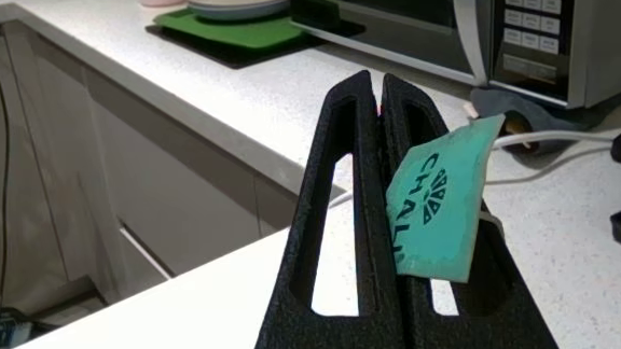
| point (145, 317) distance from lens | 0.51 metres |
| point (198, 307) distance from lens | 0.51 metres |
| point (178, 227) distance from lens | 1.12 metres |
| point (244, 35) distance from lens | 1.03 metres |
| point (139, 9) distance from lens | 1.30 metres |
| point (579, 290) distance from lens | 0.50 metres |
